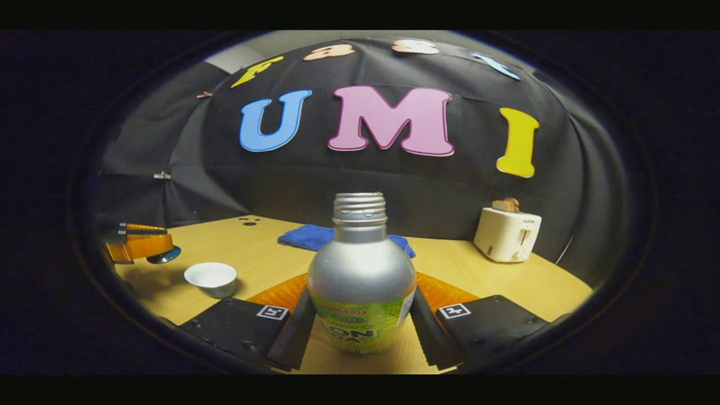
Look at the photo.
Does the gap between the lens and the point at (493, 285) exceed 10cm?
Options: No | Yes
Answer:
Yes
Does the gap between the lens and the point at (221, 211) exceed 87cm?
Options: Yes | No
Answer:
No
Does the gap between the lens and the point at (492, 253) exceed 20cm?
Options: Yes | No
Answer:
Yes
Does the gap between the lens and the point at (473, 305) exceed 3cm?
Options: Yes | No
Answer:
Yes
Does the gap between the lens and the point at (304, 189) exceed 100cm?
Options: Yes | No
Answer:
No
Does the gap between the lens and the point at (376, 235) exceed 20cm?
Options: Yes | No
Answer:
No
